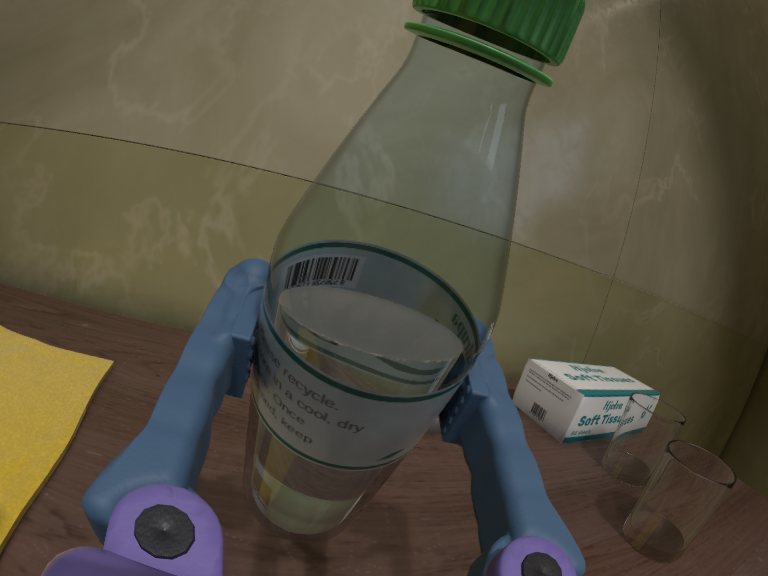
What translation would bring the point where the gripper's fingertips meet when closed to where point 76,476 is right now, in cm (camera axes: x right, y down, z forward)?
(-19.2, 11.0, 4.4)

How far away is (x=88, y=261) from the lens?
42.1cm

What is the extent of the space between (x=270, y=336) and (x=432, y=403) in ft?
0.141

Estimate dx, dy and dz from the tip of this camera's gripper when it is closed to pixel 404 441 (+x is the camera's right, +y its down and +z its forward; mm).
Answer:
(15, 29, -32)

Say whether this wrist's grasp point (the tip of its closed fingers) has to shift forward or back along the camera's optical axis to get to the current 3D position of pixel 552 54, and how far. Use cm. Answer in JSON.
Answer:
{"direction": "back", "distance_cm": 7.7}

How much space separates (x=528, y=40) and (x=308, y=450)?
11.0 centimetres

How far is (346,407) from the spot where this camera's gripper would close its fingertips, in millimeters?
50

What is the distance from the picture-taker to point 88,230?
1.351 feet

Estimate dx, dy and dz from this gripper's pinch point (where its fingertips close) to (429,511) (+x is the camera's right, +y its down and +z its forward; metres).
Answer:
(0.045, 0.160, 0.134)

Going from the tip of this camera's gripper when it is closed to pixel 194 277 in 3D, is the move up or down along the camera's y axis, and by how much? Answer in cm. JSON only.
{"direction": "up", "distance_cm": 2.7}

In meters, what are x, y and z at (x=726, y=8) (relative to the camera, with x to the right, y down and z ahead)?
(1.013, -0.826, 0.616)

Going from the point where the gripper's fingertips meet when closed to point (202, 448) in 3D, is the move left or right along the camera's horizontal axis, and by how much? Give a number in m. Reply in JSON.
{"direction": "left", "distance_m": 0.028}

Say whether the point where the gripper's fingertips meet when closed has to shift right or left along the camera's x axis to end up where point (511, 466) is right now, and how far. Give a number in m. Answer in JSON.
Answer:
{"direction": "right", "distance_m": 0.039}

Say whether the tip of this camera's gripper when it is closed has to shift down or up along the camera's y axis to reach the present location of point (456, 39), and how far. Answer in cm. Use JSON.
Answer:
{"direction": "up", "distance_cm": 5.6}

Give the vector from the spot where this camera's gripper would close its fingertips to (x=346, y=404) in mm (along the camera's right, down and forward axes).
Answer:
(1, 13, -48)

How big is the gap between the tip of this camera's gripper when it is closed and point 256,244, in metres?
0.388

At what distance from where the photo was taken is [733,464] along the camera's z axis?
111.4 centimetres

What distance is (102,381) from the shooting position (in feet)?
0.946

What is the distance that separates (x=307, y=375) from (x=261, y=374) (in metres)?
0.023

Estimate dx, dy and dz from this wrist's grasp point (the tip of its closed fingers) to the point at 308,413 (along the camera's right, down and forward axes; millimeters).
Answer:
(-9, 18, -42)
